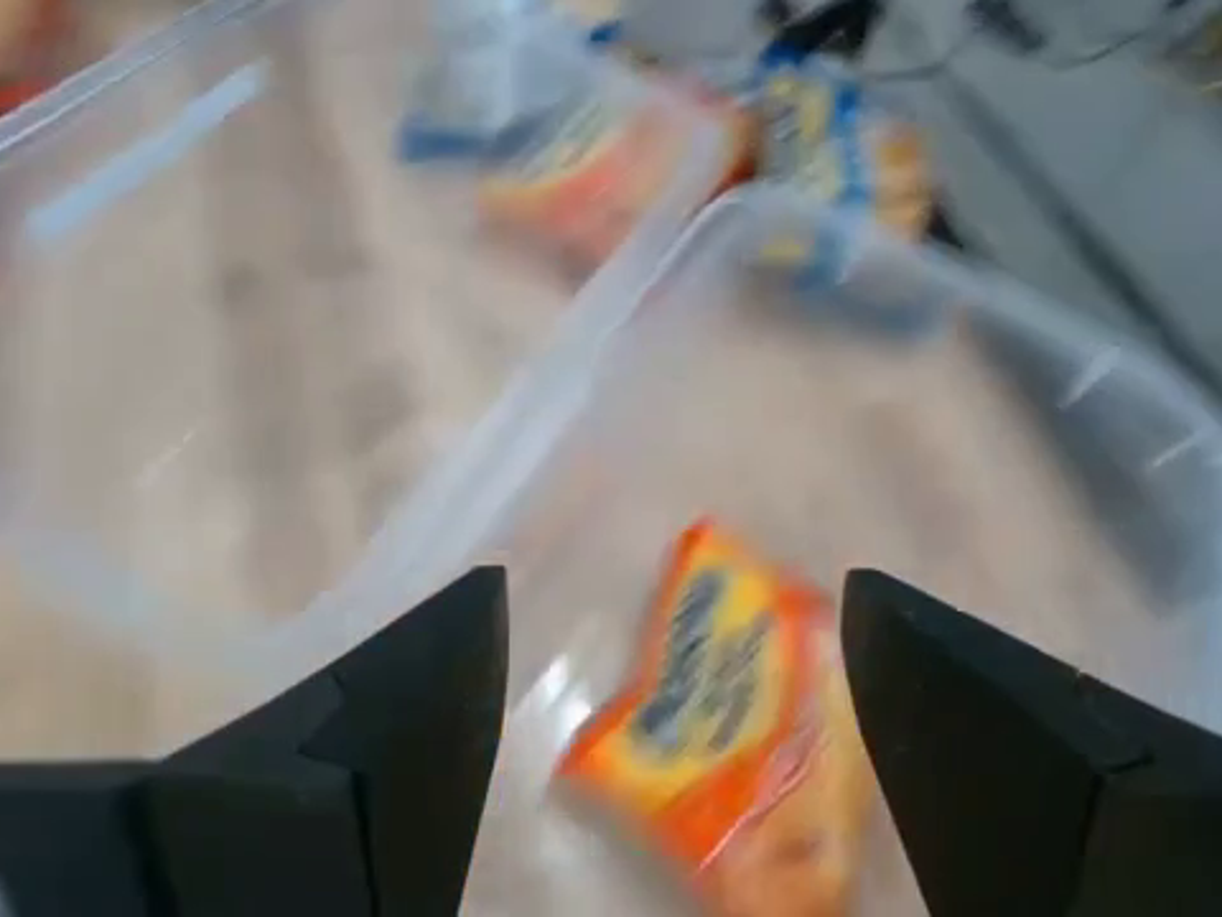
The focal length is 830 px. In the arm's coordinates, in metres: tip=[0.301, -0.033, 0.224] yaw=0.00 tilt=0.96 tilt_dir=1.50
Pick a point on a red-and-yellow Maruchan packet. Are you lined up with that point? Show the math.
Red-and-yellow Maruchan packet: pixel (724, 760)
Where the gripper would land, going straight down: (562, 872)
Error right in the picture ~ 0.053 m
Error up in the picture ~ 0.030 m
Picture right, in the arm's axes = (cos(yaw), sin(yaw)) = (cos(0.00), sin(0.00)) = (1.000, 0.000)
Picture up, in the arm's axes = (-sin(yaw), cos(yaw)) = (0.000, 1.000)
Move = error right * picture right + error up * picture up = 0.053 * (1.000, 0.000) + 0.030 * (0.000, 1.000) = (0.053, 0.030) m
New position = tip + move = (0.301, -0.033) + (0.053, 0.030) = (0.354, -0.003) m
Distance to move = sqrt(0.053**2 + 0.030**2) = 0.061 m
Lined up (within 0.02 m)? 0.061 >= 0.02, so no
